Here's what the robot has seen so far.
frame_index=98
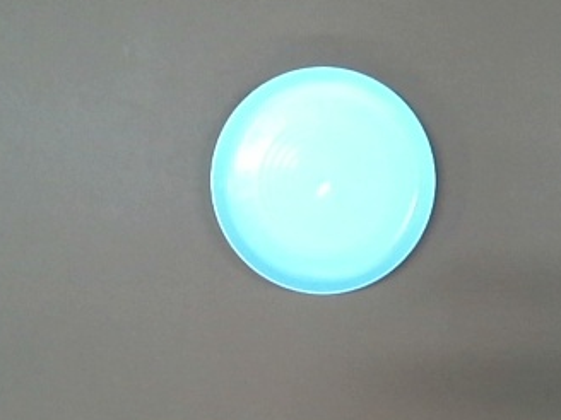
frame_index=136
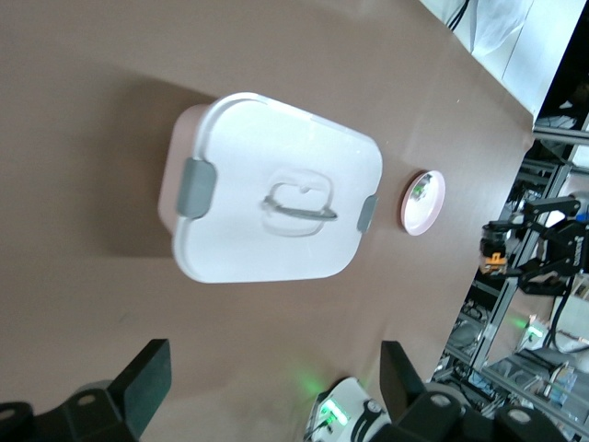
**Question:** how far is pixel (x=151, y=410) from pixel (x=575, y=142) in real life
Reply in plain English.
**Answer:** Close to 150.7 cm.

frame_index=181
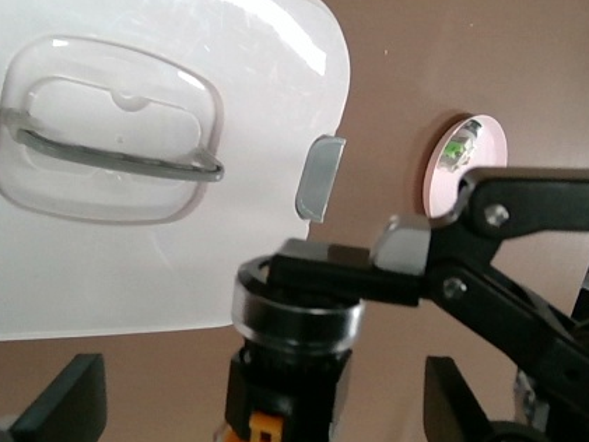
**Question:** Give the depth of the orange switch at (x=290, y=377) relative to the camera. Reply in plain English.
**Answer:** I'd say 17.9 cm.

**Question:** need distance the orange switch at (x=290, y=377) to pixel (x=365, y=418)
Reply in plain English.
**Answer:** Roughly 69.1 cm.

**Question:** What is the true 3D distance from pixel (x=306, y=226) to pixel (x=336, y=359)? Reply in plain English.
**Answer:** It's about 22.7 cm.

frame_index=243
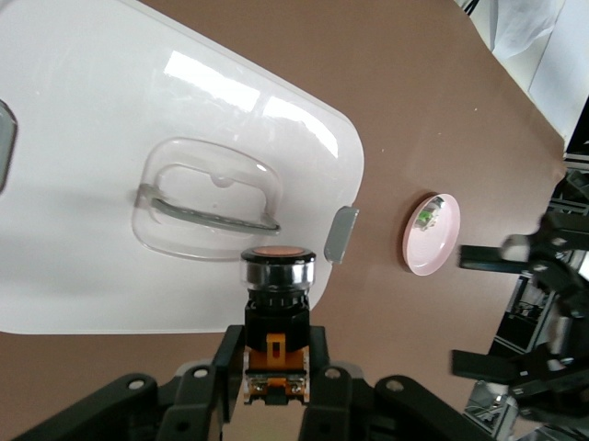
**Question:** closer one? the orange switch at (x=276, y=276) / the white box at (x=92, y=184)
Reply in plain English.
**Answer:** That would be the orange switch.

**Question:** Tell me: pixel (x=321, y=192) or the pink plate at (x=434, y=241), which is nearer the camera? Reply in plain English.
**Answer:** Should be pixel (x=321, y=192).

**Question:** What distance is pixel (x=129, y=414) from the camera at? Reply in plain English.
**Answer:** Depth: 10.2 cm.

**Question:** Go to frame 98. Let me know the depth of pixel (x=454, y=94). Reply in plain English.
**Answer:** That's 56.1 cm.

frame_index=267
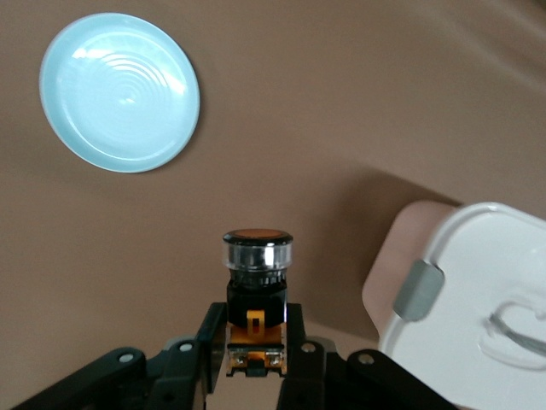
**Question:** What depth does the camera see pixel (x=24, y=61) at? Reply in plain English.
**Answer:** Maybe 40.1 cm.

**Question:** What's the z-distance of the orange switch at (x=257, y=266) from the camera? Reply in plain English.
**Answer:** It's about 13.8 cm away.

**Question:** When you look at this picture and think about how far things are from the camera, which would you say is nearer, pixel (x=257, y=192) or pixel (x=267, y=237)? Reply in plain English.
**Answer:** It's pixel (x=267, y=237).

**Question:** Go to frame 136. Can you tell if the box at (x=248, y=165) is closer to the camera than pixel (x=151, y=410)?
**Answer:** no

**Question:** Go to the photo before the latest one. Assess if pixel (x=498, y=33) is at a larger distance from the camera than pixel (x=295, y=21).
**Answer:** yes

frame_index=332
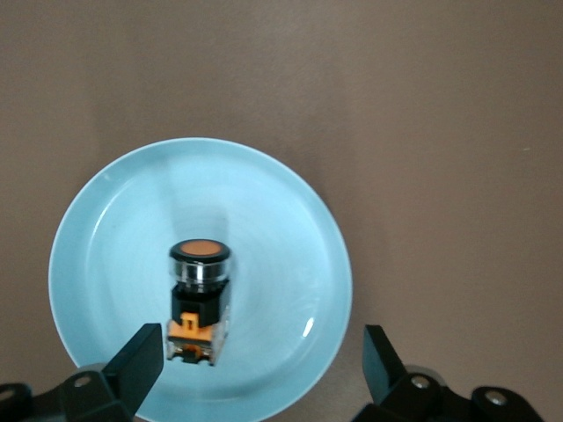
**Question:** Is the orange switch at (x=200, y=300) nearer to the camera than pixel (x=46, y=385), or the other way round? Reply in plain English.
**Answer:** The orange switch at (x=200, y=300) is closest.

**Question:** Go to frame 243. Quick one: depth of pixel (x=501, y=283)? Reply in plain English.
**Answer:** Pixel (x=501, y=283) sits about 109.7 cm away.

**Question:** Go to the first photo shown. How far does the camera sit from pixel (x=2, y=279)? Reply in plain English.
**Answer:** Pixel (x=2, y=279) sits about 61.0 cm away.

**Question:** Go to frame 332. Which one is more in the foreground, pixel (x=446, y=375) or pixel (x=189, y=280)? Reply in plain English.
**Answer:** Pixel (x=189, y=280) sits closer.

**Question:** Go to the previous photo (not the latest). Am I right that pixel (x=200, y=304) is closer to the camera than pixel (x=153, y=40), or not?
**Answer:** no

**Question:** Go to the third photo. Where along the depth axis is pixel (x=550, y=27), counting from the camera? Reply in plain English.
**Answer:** Around 81.7 cm.

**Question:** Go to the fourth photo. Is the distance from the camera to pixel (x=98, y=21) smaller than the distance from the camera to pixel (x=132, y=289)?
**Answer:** yes

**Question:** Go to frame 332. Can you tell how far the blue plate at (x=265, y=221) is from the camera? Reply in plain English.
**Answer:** Approximately 21.8 cm.

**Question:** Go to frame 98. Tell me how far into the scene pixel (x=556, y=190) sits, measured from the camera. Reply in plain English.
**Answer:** It's about 55.1 cm away.

